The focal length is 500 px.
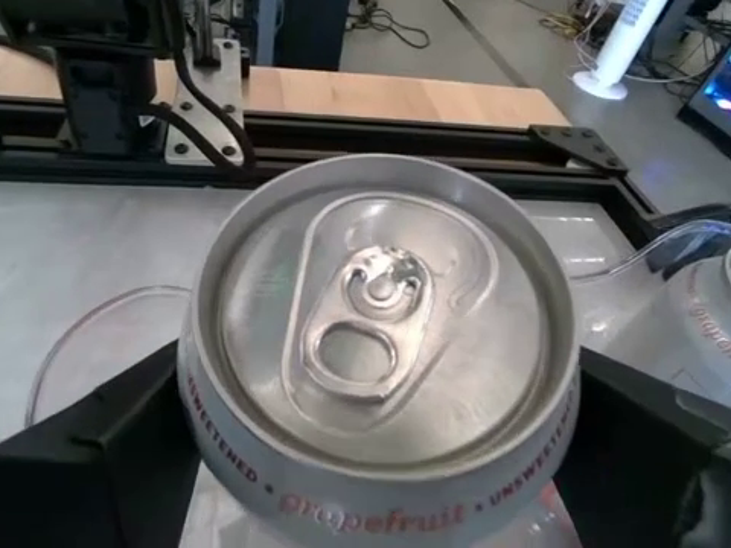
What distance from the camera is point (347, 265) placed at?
0.286ft

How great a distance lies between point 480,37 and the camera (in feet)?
9.621

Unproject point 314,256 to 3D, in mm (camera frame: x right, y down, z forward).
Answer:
(-9, -3, 88)

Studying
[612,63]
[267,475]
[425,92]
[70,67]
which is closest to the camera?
[267,475]

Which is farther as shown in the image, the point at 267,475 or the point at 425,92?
the point at 425,92

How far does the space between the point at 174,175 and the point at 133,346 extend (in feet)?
0.427

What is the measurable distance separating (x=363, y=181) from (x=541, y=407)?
0.172 feet

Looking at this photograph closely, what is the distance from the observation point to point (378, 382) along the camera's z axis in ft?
0.251

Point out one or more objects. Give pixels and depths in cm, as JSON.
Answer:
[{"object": "grapefruit can", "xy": [379, 335], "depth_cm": 8.1}]

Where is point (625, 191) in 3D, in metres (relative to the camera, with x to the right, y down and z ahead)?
(0.191, -0.062, 0.384)

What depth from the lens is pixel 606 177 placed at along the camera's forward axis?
15.65 inches

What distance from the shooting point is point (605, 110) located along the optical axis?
2577mm

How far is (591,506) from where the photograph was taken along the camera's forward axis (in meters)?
0.084

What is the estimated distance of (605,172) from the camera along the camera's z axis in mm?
397

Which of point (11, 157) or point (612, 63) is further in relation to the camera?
point (612, 63)

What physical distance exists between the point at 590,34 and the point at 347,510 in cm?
369.8

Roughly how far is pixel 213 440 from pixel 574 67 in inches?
128.79

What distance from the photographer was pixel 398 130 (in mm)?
387
